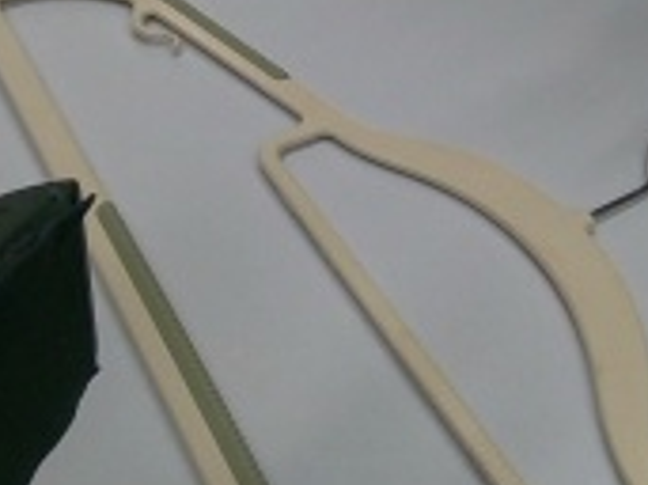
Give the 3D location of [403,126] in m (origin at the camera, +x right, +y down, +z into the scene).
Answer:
(0.027, -0.039, 0.274)

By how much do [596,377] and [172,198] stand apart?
131 millimetres

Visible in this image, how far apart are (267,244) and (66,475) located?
8.1 centimetres

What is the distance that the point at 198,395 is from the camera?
0.206 m

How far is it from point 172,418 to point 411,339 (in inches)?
2.48

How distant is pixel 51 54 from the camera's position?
0.976 feet

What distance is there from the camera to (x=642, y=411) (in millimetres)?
203

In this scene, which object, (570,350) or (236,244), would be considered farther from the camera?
(236,244)

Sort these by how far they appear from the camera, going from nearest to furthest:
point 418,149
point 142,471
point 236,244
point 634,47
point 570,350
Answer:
point 142,471 → point 570,350 → point 236,244 → point 418,149 → point 634,47

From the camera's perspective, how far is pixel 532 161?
0.863ft

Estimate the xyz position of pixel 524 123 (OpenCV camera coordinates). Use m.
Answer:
(0.069, -0.041, 0.275)

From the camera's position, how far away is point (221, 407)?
205 millimetres

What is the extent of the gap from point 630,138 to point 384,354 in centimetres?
12.1

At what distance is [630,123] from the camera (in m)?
0.275

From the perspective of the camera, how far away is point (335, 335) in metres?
0.220

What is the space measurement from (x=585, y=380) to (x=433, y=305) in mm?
44

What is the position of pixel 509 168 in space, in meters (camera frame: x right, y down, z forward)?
(0.060, -0.024, 0.261)

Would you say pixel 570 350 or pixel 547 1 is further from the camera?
pixel 547 1

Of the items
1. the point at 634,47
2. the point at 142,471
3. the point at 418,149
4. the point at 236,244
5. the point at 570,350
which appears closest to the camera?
the point at 142,471

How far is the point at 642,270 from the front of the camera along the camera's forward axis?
0.768 feet

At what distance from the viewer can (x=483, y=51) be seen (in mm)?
301

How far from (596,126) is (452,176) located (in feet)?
0.193

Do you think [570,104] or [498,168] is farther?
[570,104]
